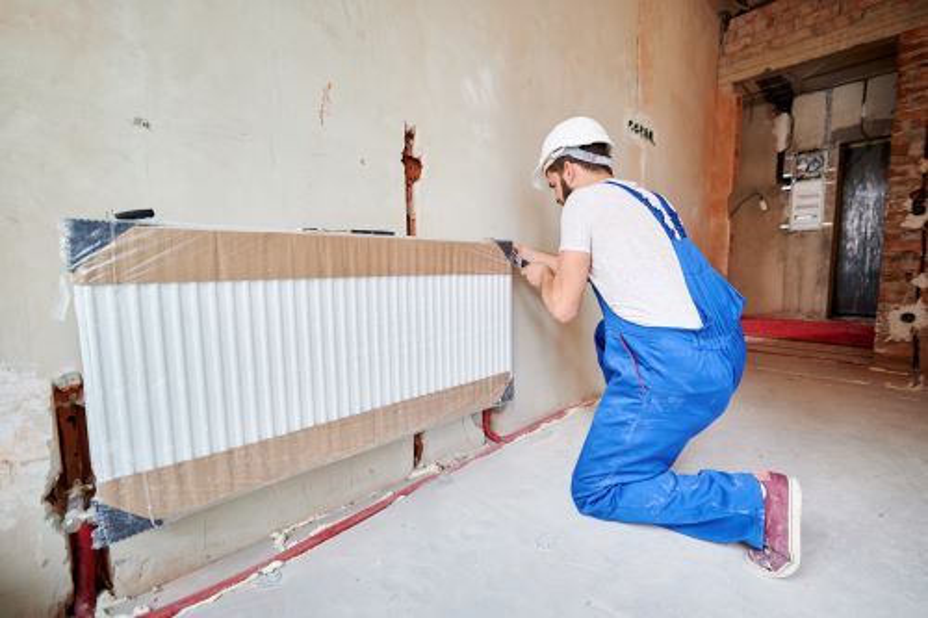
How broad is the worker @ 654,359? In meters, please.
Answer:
0.402m, roughly.
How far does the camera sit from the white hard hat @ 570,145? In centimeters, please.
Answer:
Around 161.5cm.
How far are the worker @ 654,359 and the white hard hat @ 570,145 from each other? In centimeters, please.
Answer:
They're about 70.7cm apart.
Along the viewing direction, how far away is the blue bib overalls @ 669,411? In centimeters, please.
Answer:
The depth is 141.5cm.
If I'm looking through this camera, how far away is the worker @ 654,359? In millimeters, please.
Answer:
It's roughly 1419mm from the lens.
